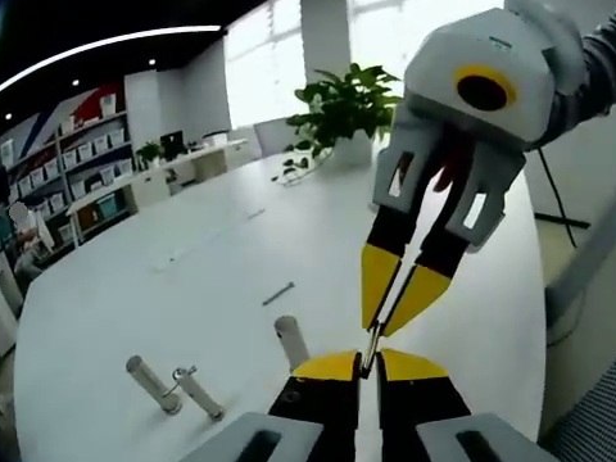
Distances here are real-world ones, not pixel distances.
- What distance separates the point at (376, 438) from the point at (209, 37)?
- My estimate is 5.54 m.
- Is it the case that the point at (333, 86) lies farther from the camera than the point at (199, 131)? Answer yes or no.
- no
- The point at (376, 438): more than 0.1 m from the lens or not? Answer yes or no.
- yes
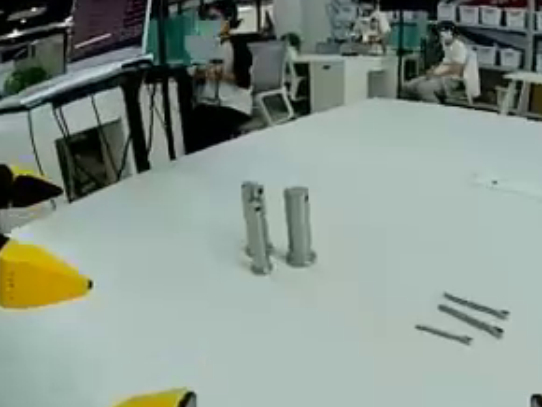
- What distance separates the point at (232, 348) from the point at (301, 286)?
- My estimate is 0.09 m.
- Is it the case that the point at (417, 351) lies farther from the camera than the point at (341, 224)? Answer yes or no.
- no
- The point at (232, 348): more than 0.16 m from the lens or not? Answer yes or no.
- yes
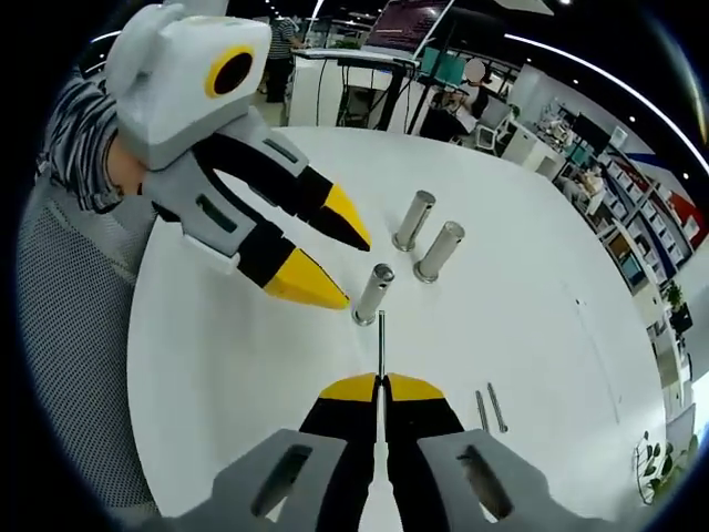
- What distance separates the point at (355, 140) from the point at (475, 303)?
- My estimate is 0.35 m.
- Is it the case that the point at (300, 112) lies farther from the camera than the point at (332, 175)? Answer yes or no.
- yes
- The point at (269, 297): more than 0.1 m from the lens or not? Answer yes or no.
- yes
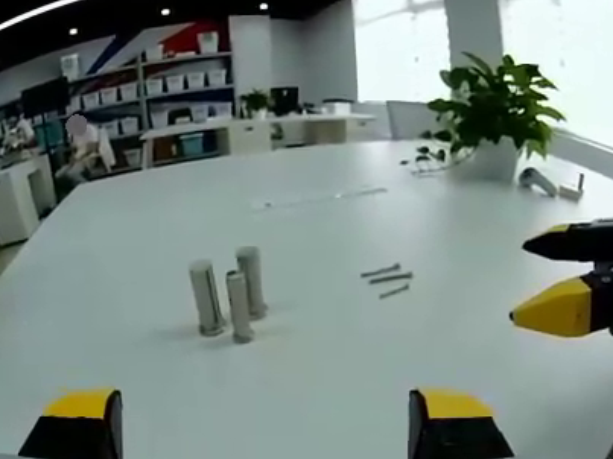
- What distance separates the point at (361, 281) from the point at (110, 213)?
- My estimate is 0.53 m.
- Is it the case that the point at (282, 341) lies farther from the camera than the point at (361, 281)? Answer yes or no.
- no
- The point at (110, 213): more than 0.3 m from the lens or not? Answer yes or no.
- yes
